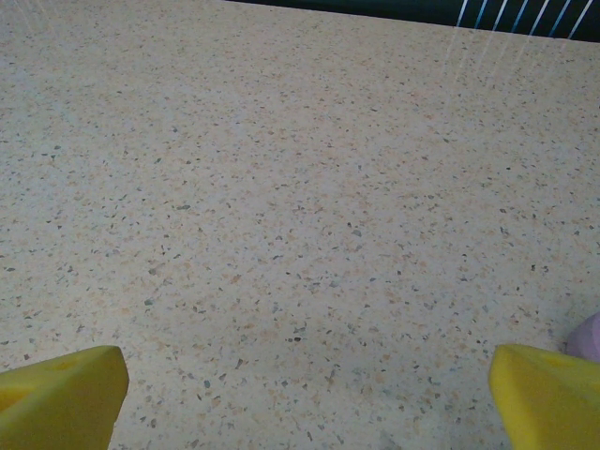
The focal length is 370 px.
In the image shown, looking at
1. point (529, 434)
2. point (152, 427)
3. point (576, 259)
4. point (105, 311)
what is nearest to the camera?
point (529, 434)

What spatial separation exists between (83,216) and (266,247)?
10.9 cm

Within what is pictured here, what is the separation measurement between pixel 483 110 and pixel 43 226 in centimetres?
30.9

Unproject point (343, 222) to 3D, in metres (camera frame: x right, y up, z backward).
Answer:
(0.024, 0.003, -0.210)

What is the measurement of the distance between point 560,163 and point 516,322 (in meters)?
0.13

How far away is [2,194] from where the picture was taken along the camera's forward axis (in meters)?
0.22

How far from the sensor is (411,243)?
0.663ft

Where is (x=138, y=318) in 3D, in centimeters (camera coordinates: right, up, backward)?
(-7.7, -4.2, -17.3)

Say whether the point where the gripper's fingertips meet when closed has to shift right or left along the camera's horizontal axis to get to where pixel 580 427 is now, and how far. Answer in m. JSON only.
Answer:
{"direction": "right", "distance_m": 0.048}

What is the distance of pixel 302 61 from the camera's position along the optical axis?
31.9 centimetres

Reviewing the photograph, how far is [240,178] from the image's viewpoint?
0.756 ft

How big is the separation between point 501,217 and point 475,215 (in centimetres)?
1.5

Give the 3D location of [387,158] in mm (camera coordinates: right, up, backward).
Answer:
(57, 46, -244)

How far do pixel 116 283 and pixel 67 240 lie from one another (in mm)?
44

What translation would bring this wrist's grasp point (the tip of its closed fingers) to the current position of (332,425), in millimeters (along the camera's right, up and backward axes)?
(11, -45, -54)

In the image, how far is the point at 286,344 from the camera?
16.7cm

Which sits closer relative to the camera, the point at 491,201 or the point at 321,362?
the point at 321,362

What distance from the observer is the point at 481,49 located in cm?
33.8

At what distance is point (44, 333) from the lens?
16.8 cm

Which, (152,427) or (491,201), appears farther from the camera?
(491,201)

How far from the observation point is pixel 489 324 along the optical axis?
174mm

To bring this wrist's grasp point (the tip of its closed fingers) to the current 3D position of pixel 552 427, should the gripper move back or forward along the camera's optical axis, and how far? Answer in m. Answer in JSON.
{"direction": "back", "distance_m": 0.022}

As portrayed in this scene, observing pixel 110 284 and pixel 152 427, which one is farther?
pixel 110 284

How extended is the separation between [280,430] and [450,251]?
0.12 metres

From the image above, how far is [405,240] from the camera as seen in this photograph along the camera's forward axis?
0.20 meters

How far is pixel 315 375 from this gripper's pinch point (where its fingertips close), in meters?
0.07

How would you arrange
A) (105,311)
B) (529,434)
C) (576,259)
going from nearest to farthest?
1. (529,434)
2. (105,311)
3. (576,259)
